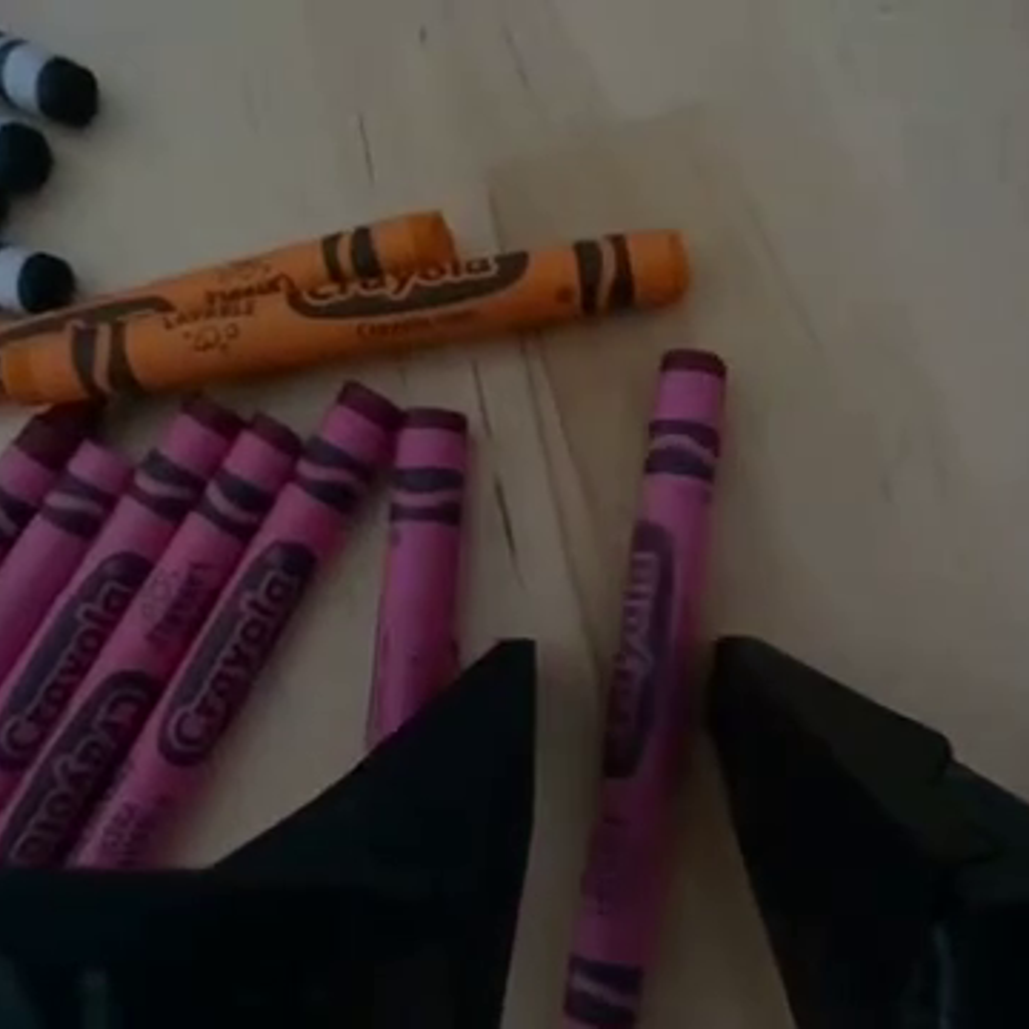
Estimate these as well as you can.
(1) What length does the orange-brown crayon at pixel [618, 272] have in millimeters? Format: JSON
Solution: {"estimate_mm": 85}
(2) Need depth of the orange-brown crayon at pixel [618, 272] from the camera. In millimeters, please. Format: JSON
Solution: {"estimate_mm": 113}
